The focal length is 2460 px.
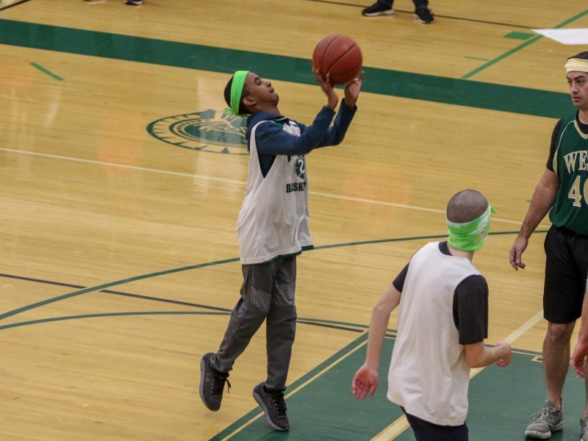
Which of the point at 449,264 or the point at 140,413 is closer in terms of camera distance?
the point at 449,264

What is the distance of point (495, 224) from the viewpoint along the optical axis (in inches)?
728

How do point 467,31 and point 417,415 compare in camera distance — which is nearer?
point 417,415

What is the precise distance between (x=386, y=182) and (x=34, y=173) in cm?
287

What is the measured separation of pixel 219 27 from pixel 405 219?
11412 mm

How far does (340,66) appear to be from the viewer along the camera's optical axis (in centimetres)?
1063

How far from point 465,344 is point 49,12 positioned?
70.1 feet

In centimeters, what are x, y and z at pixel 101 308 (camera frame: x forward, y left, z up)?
(1445, 113, -52)

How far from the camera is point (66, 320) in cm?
1404

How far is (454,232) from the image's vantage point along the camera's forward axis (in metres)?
8.70

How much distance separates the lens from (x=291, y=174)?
11180 millimetres

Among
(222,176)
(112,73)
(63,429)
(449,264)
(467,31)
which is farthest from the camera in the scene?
(467,31)

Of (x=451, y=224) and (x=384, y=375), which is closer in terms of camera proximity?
(x=451, y=224)

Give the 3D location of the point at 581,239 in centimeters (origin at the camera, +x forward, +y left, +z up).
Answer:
(1135, -133, -9)

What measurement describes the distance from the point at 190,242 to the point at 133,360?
389 centimetres

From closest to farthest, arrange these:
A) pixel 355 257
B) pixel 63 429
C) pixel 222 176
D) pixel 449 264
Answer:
pixel 449 264 → pixel 63 429 → pixel 355 257 → pixel 222 176

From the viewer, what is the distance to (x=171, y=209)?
18.2 metres

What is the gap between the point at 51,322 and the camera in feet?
45.8

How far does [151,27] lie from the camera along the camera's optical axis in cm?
2884

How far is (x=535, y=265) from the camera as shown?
17.0m

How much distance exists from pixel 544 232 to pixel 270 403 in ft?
23.5

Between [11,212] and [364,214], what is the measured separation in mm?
2727

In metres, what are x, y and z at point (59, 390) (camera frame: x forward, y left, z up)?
(12.22, 1.17, -0.85)
